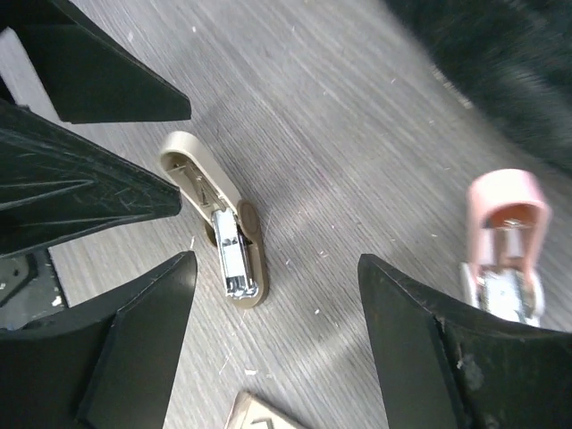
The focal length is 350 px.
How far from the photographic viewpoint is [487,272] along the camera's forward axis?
6.11 inches

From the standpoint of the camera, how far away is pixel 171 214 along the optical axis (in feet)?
0.513

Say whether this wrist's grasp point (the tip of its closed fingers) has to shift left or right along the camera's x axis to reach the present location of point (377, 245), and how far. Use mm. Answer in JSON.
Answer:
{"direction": "right", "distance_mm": 57}

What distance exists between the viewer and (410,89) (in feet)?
0.677

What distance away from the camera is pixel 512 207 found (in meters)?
0.121

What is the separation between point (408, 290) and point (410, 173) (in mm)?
115

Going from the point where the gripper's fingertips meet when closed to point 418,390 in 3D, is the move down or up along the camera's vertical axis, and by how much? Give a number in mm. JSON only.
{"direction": "down", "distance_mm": 25}

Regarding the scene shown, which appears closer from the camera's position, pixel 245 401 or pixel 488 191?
pixel 488 191

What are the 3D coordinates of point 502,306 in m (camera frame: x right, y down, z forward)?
(0.099, 0.039, 0.156)

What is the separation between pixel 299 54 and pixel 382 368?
20.5 cm

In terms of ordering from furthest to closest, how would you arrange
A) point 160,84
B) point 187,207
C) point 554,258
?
1. point 187,207
2. point 160,84
3. point 554,258

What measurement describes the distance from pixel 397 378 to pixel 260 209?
14.7 cm

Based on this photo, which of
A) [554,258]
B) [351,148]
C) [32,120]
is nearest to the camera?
[32,120]

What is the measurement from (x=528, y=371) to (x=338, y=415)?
6.50 inches

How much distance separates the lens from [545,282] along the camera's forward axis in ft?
0.548

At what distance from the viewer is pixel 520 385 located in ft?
0.181

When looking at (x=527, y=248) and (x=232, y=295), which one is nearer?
(x=527, y=248)

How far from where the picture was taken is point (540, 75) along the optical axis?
0.137 metres

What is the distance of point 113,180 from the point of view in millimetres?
137

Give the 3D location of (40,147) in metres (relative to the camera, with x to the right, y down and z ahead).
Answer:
(-0.082, -0.024, 0.118)

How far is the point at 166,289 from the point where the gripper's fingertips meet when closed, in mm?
50

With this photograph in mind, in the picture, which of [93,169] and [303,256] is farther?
[303,256]

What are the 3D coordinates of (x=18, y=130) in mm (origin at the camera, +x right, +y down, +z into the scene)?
(-86, -29, 114)

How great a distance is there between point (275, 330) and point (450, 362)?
0.502 ft

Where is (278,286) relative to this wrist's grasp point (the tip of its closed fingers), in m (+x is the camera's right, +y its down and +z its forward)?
(0.000, 0.024, 0.069)

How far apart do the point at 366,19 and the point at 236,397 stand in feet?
0.831

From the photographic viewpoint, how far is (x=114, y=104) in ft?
0.652
